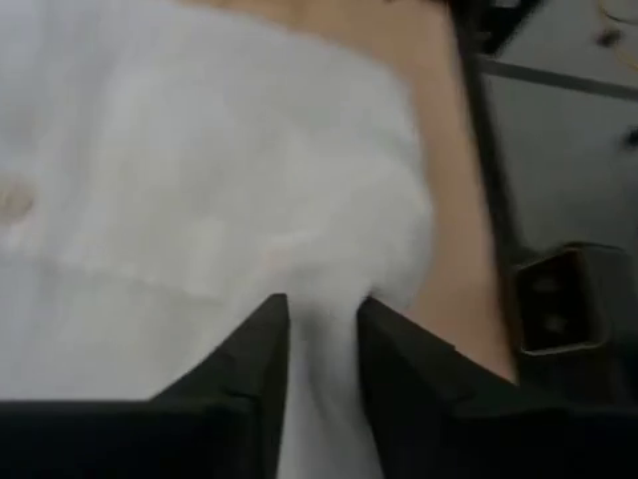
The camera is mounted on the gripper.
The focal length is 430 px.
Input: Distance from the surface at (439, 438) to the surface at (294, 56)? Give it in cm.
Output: 21.8
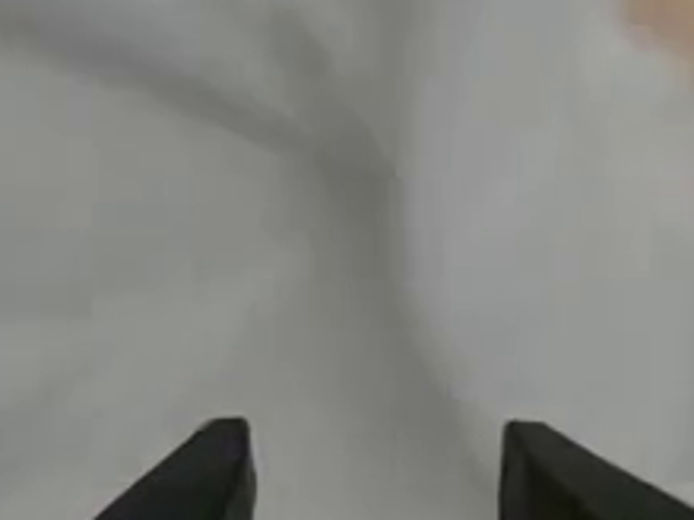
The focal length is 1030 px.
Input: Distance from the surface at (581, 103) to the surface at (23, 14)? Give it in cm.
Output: 12.8
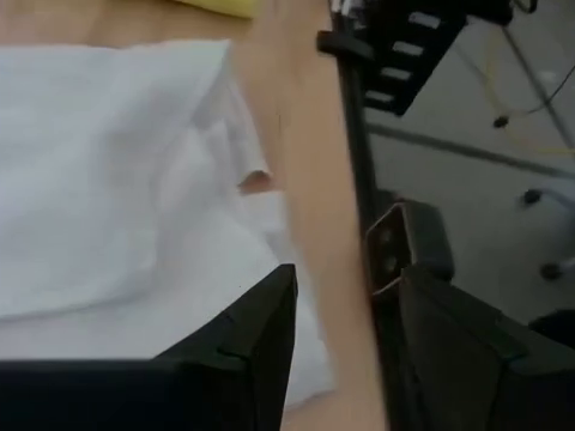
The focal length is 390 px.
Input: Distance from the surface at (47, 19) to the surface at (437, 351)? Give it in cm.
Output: 34.0
